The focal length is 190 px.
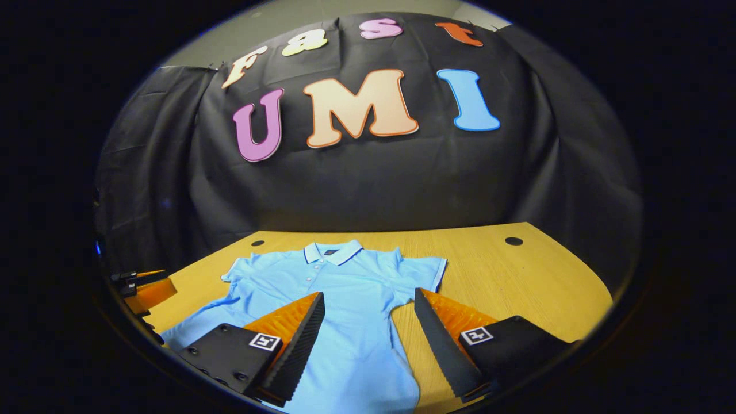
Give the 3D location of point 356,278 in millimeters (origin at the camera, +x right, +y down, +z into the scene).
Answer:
(-23, 151, 349)

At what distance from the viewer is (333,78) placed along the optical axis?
1.591 ft

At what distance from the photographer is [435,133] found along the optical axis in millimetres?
496

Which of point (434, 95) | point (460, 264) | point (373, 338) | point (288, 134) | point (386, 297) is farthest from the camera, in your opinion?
point (288, 134)

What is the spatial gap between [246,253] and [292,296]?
12.80 inches

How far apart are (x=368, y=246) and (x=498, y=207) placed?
18.33 inches

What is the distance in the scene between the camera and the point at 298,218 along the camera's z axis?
0.638 meters

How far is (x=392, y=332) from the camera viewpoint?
0.669 ft

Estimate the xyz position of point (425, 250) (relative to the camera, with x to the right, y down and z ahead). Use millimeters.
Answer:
(144, 112, 439)

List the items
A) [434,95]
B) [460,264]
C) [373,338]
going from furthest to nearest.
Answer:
[434,95]
[460,264]
[373,338]

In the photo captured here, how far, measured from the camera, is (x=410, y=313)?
0.240m

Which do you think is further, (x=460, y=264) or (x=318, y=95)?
(x=318, y=95)

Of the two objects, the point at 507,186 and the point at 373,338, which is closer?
the point at 373,338

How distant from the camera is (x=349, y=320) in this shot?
23.0 centimetres

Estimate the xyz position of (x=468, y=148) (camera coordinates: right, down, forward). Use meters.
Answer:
(0.318, -0.229, 0.487)

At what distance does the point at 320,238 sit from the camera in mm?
600

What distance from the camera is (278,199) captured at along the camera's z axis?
62.2 cm

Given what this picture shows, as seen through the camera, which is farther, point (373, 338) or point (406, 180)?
point (406, 180)

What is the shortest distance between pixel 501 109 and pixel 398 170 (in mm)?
484

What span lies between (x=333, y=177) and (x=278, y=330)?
544 millimetres

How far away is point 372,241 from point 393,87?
0.583 m

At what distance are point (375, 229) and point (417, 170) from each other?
25.5cm

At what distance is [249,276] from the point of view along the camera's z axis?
1.171 ft
